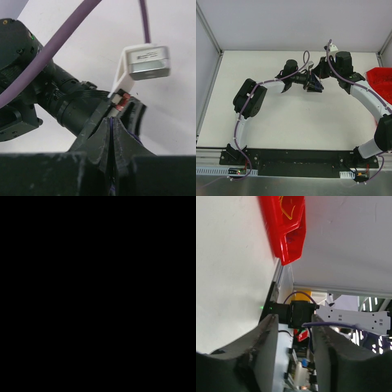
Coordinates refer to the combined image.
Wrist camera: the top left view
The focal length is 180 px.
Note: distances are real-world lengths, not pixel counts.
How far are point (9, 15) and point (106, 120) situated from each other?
743 mm

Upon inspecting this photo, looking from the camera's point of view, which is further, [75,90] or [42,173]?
[75,90]

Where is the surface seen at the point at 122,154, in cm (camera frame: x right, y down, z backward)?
(1.0, 2.4, -7.2)

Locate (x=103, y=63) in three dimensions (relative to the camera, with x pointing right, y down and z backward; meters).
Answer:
(0.015, -0.085, -0.432)

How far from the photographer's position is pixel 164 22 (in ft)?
1.280

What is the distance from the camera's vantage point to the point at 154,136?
33.5cm

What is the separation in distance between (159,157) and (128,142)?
0.192 feet

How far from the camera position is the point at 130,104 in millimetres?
189

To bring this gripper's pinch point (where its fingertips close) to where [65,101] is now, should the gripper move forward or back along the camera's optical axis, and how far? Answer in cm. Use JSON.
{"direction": "forward", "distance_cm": 6.0}

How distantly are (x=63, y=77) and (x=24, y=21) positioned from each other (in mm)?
528

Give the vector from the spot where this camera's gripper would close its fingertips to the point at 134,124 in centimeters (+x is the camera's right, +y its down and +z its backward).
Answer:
(3.0, 1.1, -4.7)

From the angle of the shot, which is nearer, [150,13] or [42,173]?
[42,173]

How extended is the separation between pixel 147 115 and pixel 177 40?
0.177 metres

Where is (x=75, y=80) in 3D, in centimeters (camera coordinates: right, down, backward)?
(-2.8, -2.2, -22.3)

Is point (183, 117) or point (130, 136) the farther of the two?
point (183, 117)

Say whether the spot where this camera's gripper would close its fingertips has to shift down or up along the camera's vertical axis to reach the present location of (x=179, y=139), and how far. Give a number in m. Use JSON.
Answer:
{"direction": "down", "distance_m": 0.058}

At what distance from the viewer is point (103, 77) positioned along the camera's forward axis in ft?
1.386

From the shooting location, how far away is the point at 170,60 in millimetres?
360

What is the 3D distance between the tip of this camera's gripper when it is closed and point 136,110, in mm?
59

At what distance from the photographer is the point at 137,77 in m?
0.186

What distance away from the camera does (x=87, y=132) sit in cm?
17.8

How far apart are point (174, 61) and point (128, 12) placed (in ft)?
0.610

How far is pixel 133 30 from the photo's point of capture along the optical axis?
420 millimetres

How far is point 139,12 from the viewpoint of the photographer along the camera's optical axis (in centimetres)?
42.7

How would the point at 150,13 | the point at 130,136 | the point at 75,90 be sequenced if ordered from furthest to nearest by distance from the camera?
the point at 150,13 > the point at 75,90 > the point at 130,136

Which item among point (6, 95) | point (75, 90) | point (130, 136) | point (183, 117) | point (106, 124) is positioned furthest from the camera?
point (183, 117)

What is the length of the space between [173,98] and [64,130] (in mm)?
261
